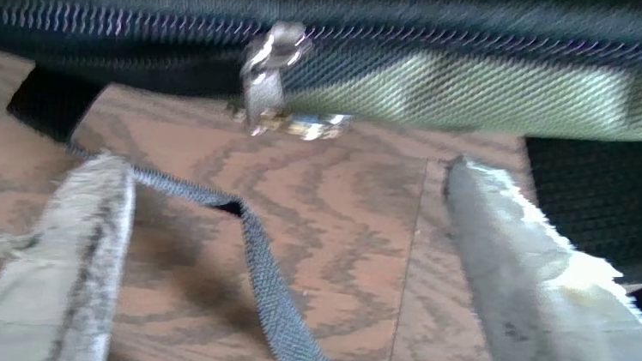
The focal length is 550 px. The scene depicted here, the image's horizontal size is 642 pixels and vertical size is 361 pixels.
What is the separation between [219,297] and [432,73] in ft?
0.726

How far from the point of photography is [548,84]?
0.113m

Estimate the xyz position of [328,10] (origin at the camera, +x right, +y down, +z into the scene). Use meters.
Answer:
(0.001, -0.030, 0.102)

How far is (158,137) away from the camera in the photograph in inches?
11.65

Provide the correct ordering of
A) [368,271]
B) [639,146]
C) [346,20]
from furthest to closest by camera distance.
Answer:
[368,271], [639,146], [346,20]

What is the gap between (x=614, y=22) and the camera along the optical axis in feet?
0.309

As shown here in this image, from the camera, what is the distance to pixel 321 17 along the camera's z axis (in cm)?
10.3

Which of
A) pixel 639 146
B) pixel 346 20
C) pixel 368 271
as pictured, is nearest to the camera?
pixel 346 20

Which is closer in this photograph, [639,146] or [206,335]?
[639,146]

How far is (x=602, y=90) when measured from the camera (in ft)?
0.366

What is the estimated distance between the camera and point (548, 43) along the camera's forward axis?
0.331ft

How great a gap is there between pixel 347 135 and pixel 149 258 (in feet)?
0.440

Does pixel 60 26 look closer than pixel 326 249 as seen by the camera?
Yes

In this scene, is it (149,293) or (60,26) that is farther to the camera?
(149,293)

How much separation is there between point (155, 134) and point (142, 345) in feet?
0.429

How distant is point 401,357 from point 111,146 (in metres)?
0.194

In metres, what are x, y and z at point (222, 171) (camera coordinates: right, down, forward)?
(-0.053, -0.005, 0.292)

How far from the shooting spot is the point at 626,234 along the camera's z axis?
12.3 cm

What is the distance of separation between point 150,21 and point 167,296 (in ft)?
0.769

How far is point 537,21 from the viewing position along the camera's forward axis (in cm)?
9.7

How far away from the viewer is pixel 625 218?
12.4cm

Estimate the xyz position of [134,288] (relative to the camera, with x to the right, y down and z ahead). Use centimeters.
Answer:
(-11.1, 6.4, 31.7)

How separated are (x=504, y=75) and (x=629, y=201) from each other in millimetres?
39
